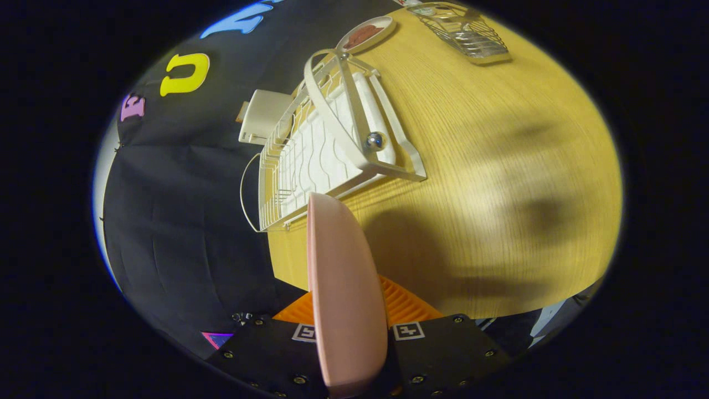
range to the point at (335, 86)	12.4 in
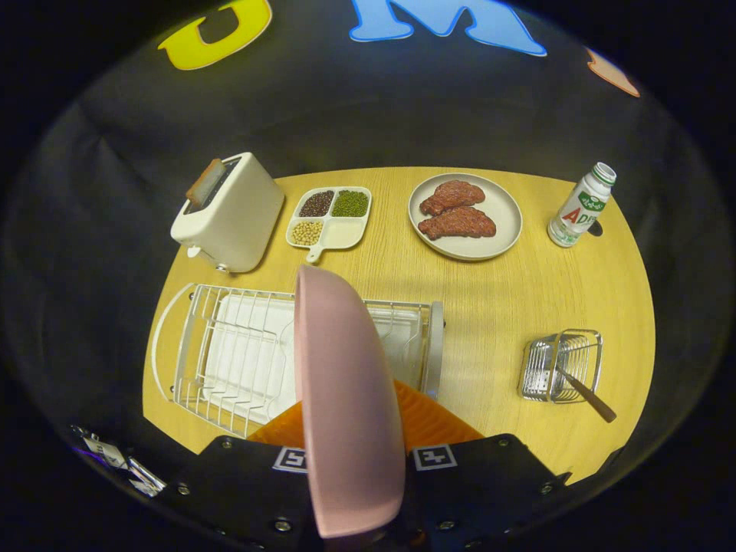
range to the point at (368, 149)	19.2 in
